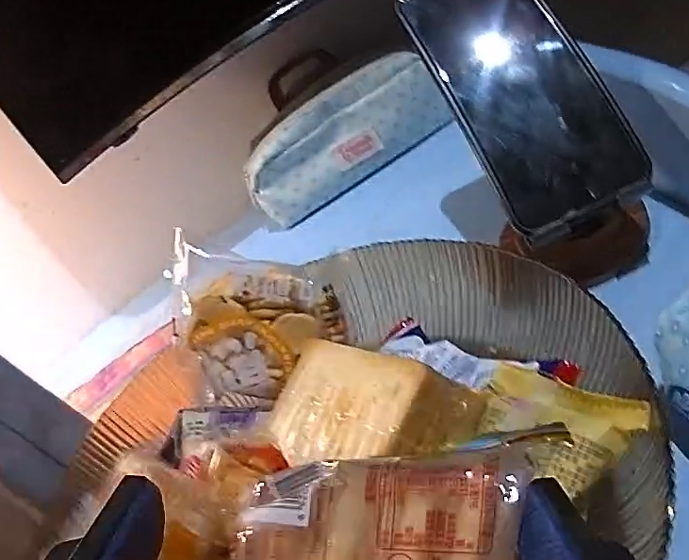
### What's the range from the camera to the point at (664, 345)? In millimeters, please. Leave out the unit.
192

### For this image, determine the depth of the point at (324, 413). In millimeters, please. Leave out the unit.
202

### camera to the point at (539, 15) distance pls
In millimeters, please. Leave out the unit.
280

